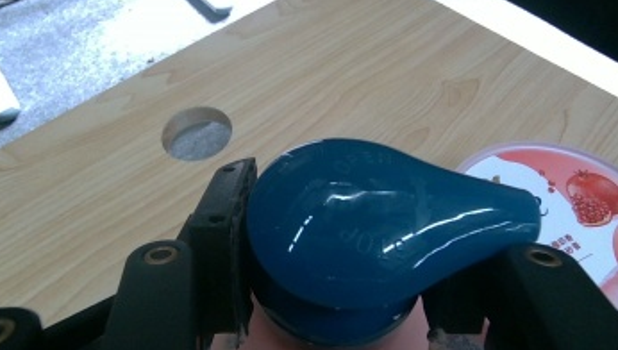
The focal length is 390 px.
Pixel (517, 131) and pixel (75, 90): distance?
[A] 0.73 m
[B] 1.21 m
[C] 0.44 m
[B] 1.21 m
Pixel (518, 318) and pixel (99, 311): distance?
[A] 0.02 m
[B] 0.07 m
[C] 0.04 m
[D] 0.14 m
[B] 0.07 m
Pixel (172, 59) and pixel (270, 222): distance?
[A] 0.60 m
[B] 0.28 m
[B] 0.28 m
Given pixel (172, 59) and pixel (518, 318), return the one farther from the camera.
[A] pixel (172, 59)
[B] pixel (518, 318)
[A] pixel (172, 59)
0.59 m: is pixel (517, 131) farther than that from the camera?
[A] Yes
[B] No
[B] No
